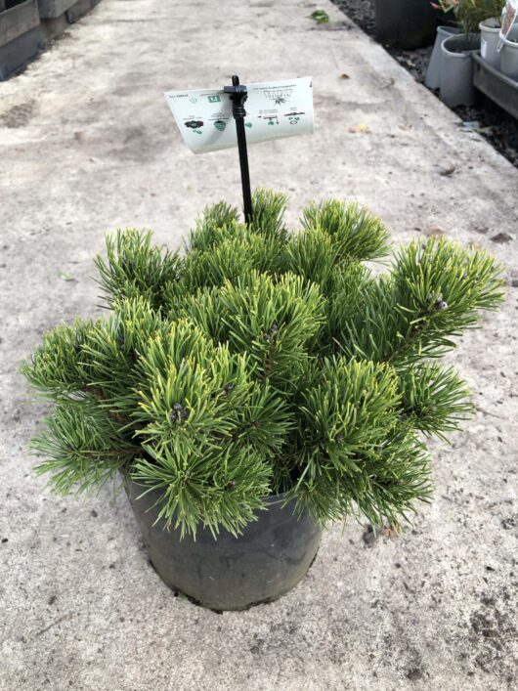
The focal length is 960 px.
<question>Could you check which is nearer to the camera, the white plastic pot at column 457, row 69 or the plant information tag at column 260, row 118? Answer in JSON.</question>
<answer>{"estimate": "plant information tag"}</answer>
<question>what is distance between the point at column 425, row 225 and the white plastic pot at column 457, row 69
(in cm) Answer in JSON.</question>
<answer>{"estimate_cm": 66.8}</answer>
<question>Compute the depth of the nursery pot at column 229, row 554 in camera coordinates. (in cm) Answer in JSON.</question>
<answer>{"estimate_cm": 94.9}</answer>
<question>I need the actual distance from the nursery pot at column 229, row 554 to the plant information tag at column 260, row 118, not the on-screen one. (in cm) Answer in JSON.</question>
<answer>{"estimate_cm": 44.4}</answer>
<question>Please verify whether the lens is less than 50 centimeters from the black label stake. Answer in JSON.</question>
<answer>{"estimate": false}</answer>
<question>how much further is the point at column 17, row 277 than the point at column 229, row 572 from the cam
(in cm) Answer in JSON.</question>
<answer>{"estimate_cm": 63.2}</answer>
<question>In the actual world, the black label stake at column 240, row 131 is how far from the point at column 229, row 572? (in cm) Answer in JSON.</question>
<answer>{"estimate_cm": 44.6}</answer>
